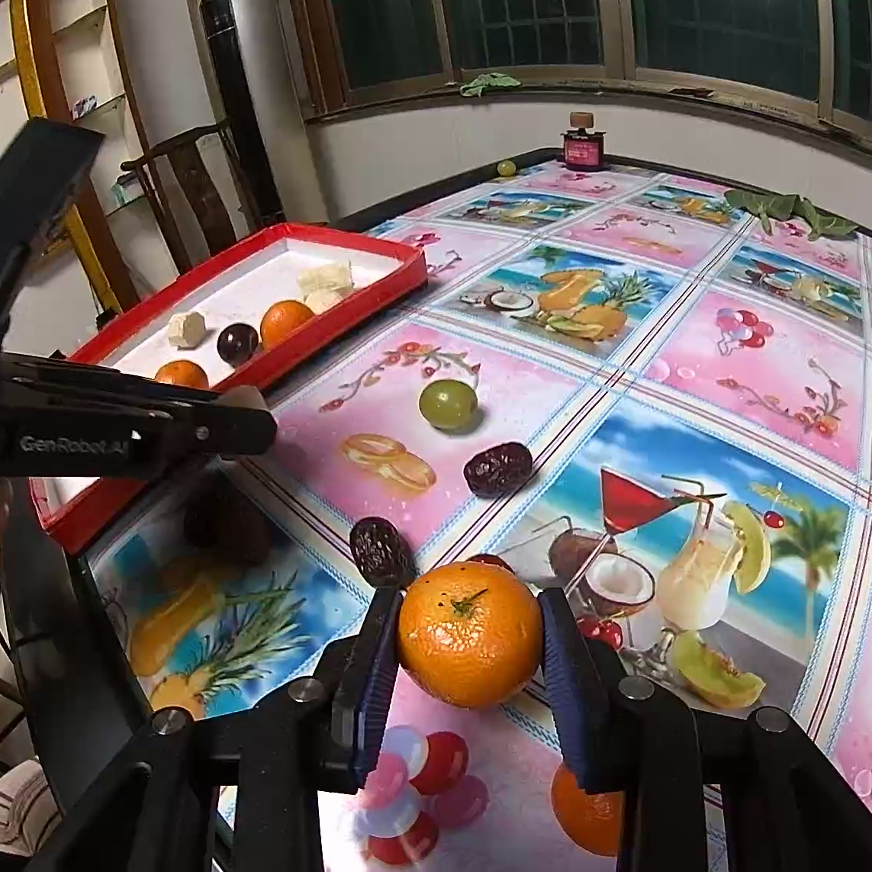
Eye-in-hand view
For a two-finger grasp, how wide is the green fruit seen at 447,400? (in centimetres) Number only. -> 2.7
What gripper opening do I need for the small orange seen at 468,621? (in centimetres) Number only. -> 3.3
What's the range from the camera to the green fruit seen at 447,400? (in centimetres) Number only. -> 20.5
